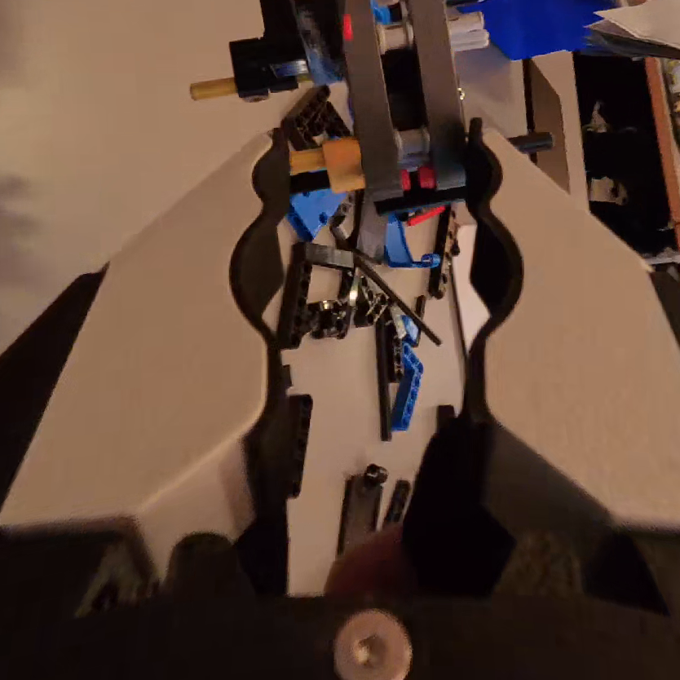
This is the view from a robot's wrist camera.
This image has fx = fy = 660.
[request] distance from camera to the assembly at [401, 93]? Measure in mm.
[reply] around 139 mm
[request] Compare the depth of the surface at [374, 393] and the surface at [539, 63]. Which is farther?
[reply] the surface at [539, 63]
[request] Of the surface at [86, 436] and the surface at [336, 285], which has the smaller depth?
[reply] the surface at [86, 436]
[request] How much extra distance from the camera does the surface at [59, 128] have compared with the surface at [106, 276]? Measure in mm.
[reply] around 110 mm
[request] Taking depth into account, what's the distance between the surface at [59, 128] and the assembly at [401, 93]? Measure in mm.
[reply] around 121 mm
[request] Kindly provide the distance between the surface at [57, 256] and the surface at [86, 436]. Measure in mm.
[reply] around 145 mm
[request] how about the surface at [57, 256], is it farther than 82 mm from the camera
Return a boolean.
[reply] true
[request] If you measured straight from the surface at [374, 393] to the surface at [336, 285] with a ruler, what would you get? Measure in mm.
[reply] around 57 mm
